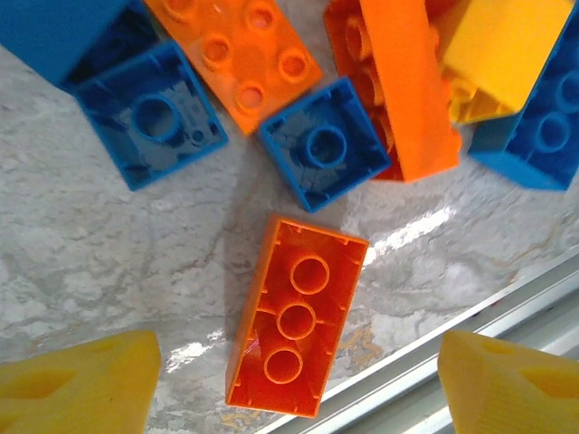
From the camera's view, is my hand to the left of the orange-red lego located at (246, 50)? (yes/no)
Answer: No.
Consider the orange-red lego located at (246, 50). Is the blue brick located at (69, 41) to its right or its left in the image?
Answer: left
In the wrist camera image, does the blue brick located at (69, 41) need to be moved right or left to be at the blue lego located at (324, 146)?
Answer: right
